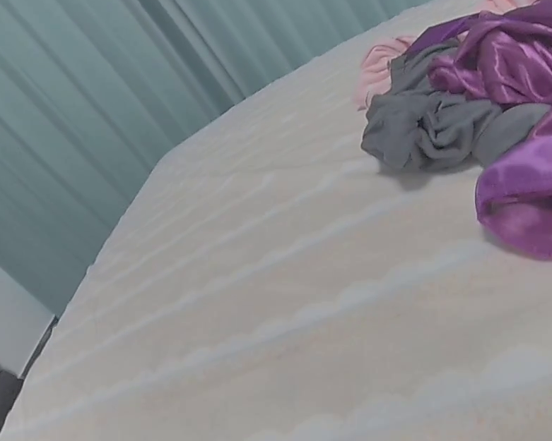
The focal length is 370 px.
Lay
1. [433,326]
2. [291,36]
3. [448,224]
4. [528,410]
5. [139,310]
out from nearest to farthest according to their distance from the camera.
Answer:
[528,410] → [433,326] → [448,224] → [139,310] → [291,36]

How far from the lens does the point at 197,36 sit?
1323mm

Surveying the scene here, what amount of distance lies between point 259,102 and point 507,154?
2.692 feet

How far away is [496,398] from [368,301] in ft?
0.278

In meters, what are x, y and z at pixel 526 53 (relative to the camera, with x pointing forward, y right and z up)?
(0.203, 0.154, 0.113)

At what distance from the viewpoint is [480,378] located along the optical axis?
11.9cm

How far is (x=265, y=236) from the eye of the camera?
0.313 meters

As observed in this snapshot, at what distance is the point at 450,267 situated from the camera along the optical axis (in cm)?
17.4

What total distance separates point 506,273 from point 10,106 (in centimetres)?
187.4

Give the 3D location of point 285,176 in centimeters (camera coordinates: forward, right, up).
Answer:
(40.2, 1.1, 4.8)

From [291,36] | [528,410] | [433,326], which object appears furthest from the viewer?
[291,36]

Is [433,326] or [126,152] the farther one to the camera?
[126,152]

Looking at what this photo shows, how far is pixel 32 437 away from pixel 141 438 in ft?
0.633

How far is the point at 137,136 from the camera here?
1544 millimetres

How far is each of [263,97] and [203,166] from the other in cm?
37.5

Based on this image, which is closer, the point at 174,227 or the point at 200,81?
the point at 174,227

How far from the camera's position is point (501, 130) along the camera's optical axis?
20.0cm

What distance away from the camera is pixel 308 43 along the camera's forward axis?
1.363 meters

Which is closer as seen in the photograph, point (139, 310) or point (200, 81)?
point (139, 310)

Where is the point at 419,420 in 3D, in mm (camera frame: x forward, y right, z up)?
(118, 56, -73)

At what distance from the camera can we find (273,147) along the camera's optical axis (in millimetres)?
517

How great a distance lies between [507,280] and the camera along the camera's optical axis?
148 millimetres

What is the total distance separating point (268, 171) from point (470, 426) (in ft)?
1.230
